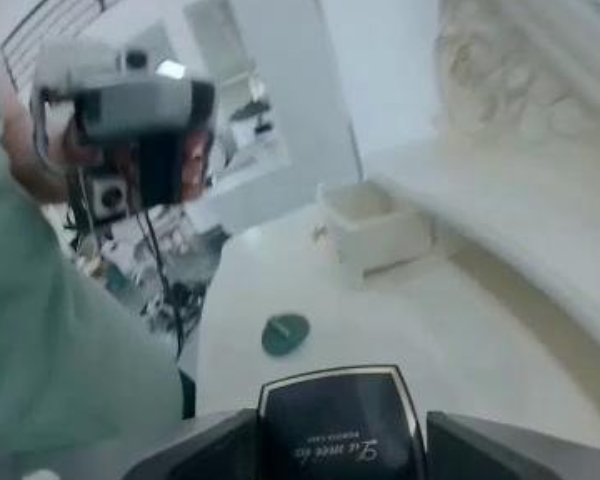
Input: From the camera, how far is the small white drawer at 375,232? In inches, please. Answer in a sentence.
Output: The small white drawer at 375,232 appears at a camera distance of 9.7 inches.
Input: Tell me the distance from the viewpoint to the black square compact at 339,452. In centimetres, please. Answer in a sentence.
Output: Relative to the camera, the black square compact at 339,452 sits at a depth of 7.6 centimetres.
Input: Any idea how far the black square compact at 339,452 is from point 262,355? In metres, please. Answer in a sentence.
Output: The straight-line distance between the black square compact at 339,452 and point 262,355 is 0.171 metres.
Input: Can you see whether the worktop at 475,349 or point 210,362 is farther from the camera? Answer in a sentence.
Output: Depth comparison of the worktop at 475,349 and point 210,362: the farther is point 210,362.
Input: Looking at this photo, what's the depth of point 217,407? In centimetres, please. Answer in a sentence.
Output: From where the picture was taken, point 217,407 is about 20.2 centimetres away.
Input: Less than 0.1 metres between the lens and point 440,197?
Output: no
